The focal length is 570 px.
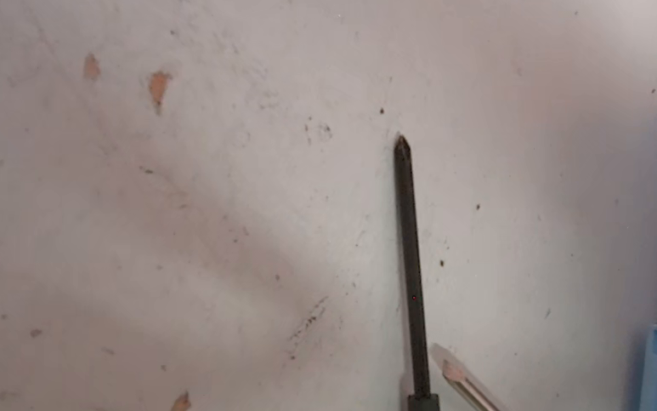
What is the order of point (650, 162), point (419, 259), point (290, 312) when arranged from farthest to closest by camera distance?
point (650, 162) → point (419, 259) → point (290, 312)

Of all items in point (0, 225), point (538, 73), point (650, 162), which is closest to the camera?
point (0, 225)

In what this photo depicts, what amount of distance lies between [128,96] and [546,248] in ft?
0.454

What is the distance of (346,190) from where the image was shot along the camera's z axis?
0.148 m

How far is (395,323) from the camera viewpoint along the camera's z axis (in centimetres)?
15.4

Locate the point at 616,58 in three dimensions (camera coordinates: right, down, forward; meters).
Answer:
(0.114, -0.053, 0.220)

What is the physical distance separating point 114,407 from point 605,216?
18.1 centimetres

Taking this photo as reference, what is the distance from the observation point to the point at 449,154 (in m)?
0.168

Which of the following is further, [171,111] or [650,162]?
[650,162]

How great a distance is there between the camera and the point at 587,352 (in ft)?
0.662

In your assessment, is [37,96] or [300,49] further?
[300,49]

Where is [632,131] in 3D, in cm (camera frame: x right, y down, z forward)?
(12.4, -2.8, 22.4)

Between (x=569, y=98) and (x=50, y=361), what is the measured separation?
0.178m

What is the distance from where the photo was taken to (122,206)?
0.392 feet

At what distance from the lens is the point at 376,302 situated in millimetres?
151

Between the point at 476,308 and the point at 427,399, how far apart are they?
0.036 m

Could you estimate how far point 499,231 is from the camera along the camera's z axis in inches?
7.03

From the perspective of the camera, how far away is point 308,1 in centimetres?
14.5

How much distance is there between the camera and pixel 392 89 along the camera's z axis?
0.158 meters

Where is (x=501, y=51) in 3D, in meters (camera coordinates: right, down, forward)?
(0.056, -0.045, 0.183)

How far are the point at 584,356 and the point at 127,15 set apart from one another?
179 mm

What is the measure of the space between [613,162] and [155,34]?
6.79 inches

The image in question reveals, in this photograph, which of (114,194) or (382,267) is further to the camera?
(382,267)
